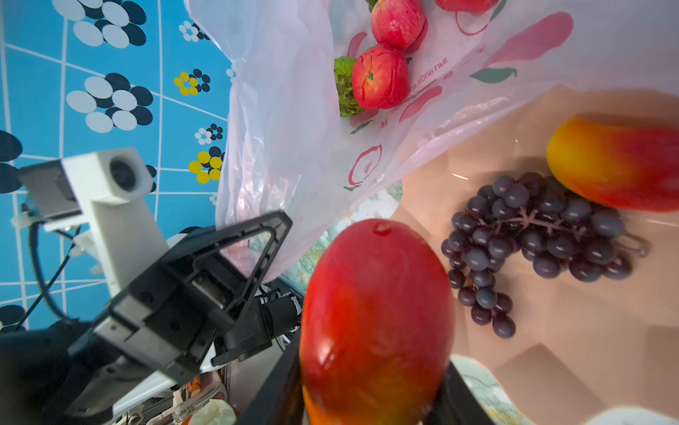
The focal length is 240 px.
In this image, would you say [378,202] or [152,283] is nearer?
[152,283]

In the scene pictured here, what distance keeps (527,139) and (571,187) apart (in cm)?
5.5

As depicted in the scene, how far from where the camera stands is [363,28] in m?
0.355

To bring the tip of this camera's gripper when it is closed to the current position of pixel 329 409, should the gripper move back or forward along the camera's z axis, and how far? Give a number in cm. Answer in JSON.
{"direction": "back", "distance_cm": 3.3}

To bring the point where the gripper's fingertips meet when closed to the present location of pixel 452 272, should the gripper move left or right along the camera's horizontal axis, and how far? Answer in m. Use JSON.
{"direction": "right", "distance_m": 0.096}

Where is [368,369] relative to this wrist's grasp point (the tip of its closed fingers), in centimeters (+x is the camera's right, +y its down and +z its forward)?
(0.3, -1.3, -3.6)

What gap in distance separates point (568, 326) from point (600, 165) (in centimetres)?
12.9

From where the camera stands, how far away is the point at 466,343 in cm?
22.3

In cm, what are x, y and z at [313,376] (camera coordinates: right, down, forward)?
(-1.2, 4.2, 6.3)

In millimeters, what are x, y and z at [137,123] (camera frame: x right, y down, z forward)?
(-459, -162, 490)

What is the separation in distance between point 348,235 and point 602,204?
194 millimetres

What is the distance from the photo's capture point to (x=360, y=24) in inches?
14.11

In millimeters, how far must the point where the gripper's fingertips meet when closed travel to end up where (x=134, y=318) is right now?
134

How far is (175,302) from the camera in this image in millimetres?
157

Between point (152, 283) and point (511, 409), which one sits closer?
point (152, 283)

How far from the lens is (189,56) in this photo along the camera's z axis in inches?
21.03

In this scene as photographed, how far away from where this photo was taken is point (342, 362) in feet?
0.194

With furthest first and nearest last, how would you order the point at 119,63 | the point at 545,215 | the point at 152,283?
the point at 119,63 → the point at 545,215 → the point at 152,283

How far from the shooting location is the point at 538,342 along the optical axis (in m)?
0.206

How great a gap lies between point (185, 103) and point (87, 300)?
0.436 metres

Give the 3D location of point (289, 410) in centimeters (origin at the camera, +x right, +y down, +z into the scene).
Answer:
(-1.9, 5.3, 6.6)

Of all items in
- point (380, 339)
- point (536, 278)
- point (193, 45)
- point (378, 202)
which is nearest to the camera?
point (380, 339)

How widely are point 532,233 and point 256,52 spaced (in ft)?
0.828

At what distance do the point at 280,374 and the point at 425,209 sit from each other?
22.2 cm

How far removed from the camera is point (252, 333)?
0.379m

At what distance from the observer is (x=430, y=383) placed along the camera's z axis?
0.062m
